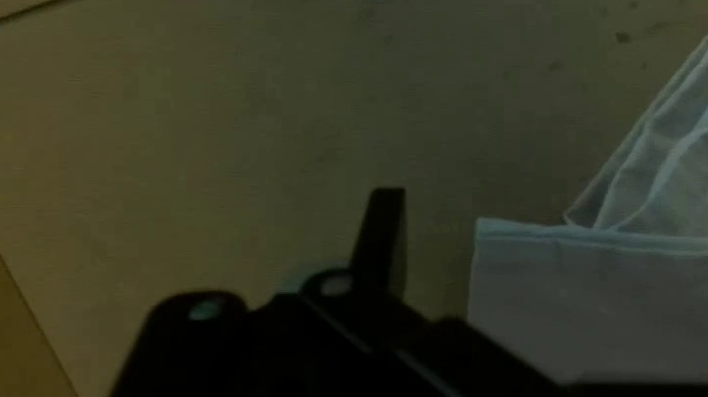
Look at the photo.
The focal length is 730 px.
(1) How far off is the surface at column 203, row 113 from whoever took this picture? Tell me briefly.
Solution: From the viewpoint of this photo, the surface at column 203, row 113 is 20.7 centimetres away.
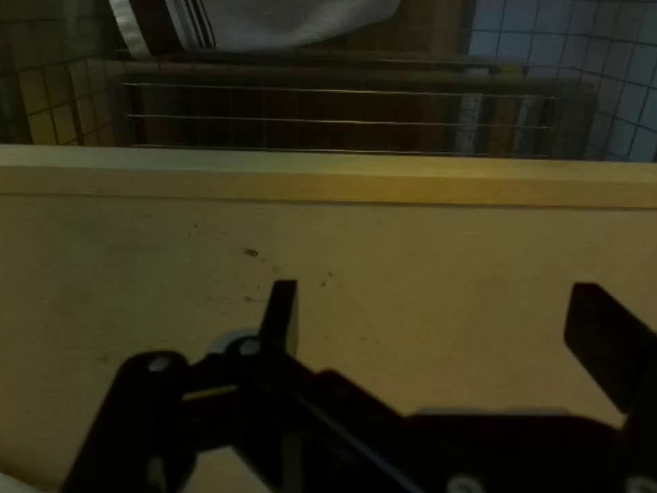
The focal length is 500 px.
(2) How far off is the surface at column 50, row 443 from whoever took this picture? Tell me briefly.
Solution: From the viewpoint of this photo, the surface at column 50, row 443 is 33.8 centimetres away.
